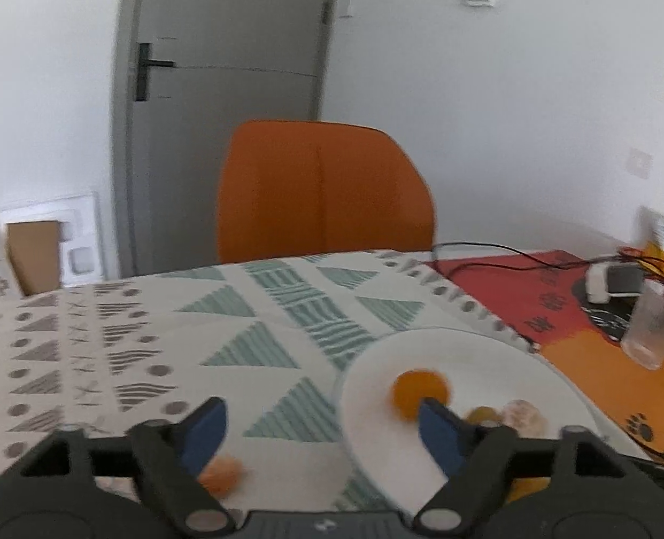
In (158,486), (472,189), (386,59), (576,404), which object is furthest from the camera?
(386,59)

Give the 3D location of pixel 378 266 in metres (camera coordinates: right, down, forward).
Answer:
(0.062, -0.004, 0.526)

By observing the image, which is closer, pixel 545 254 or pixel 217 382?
pixel 217 382

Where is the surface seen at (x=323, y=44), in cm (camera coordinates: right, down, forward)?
(-3.5, -99.4, 154.7)

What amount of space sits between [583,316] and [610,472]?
0.537 meters

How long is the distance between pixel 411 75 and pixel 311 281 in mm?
1009

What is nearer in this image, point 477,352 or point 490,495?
point 490,495

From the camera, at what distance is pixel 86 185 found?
131.8 cm

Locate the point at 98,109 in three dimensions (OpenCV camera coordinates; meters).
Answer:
(-0.869, -0.626, 1.227)

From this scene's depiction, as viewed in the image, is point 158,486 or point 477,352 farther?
point 477,352

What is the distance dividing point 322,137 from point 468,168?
47.4 cm

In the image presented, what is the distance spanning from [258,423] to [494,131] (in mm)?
965

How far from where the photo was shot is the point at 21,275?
1.224m

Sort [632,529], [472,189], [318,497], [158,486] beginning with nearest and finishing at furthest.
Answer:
[632,529] → [158,486] → [318,497] → [472,189]

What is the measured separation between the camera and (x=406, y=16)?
113.8 centimetres

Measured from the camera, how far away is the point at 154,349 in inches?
12.27

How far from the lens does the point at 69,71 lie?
109.9 centimetres

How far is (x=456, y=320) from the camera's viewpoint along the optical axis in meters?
0.422

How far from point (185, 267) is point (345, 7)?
1320mm

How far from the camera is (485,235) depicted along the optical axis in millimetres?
1022

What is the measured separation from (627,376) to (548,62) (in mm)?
752

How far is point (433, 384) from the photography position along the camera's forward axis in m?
0.261

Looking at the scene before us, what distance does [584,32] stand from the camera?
652 mm
